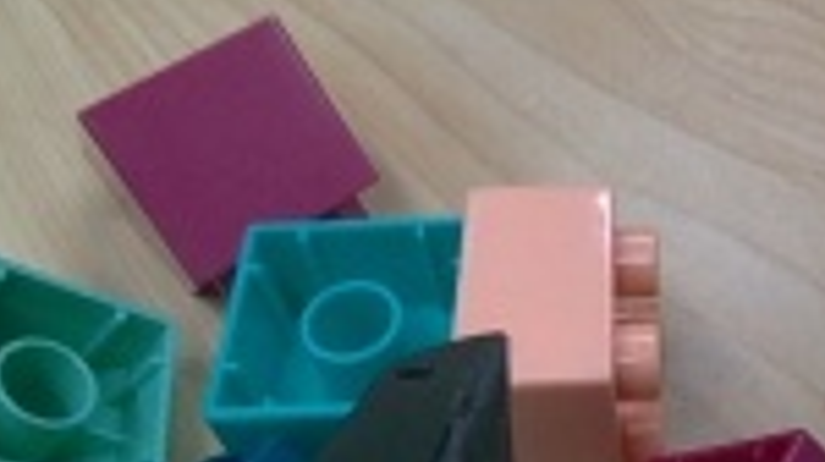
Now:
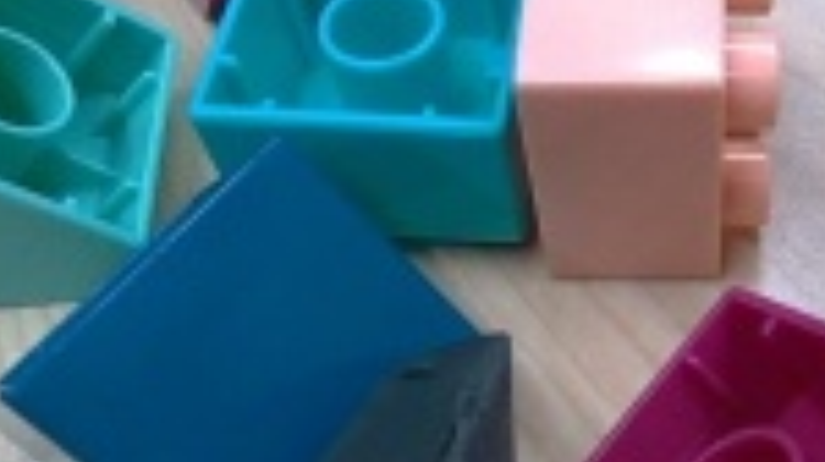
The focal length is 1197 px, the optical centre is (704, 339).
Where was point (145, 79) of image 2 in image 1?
[152, 362]
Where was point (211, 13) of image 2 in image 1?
[199, 295]
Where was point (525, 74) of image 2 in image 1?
hidden
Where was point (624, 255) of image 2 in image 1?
out of view
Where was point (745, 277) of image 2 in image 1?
out of view
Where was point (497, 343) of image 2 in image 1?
on the gripper
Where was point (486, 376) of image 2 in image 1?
on the gripper
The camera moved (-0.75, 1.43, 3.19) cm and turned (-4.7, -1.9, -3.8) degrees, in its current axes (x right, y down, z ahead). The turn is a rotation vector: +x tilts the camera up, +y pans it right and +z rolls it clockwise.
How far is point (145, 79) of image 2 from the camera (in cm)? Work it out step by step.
Same point in image 1: (152, 362)
Lens distortion: small
Without the rotation = (152, 362) rotated by (4.7, 1.9, 3.8) degrees = (201, 229)
Shift in y = 229 − 79 = 150 px
Pixels from centre = 229 − 339 = -110 px
Depth = (focal length × move down − pixels from centre × move ahead) ÷ shift = (1197 × 1.43 − (-110) × 3.19) ÷ 150 = (1711.71 − (-350.9)) ÷ 150 = 2062.61 ÷ 150 = 13.8 cm
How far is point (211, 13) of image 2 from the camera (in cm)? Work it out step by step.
Same point in image 1: (199, 295)
Lens distortion: small
Without the rotation = (199, 295) rotated by (4.7, 1.9, 3.8) degrees = (249, 165)
Shift in y = 165 − 13 = 152 px
Pixels from centre = 165 − 339 = -174 px
Depth = (focal length × move down − pixels from centre × move ahead) ÷ shift = (1197 × 1.43 − (-174) × 3.19) ÷ 152 = (1711.71 − (-555.06)) ÷ 152 = 2266.77 ÷ 152 = 14.9 cm
